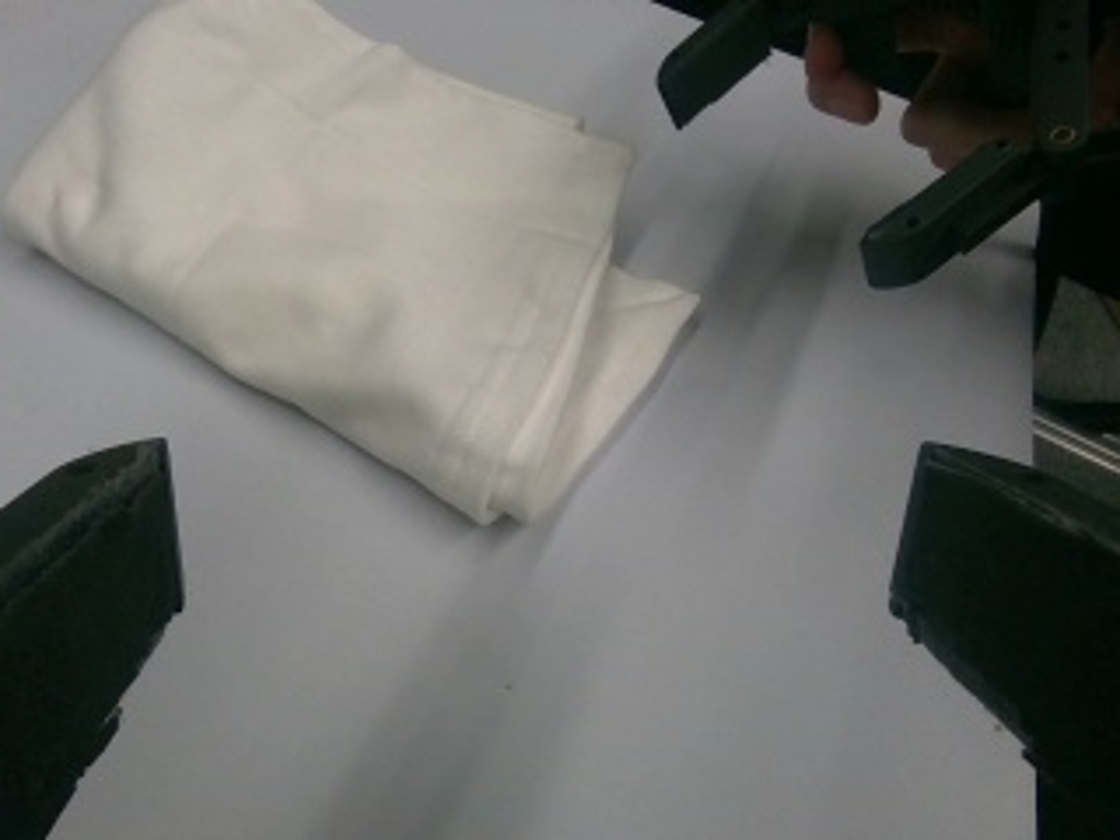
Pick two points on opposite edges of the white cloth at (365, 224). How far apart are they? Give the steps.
Physical size ~ 20.0 cm
Endpoints: (102, 67), (643, 389)
Size in pixels = sqrt((643 - 102)**2 + (389 - 67)**2) = 630 px
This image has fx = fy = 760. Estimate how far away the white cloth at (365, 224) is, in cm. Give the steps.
Depth = focal length * physical size / size in pixels = 760 * 20.0 / 630 = 24.1 cm
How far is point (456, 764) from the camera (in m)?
0.170
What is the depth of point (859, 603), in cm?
21.3
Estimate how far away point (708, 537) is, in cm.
21.8
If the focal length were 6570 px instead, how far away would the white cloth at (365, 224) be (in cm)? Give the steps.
Depth = focal length * physical size / size in pixels = 6570 * 20.0 / 630 = 208.6 cm
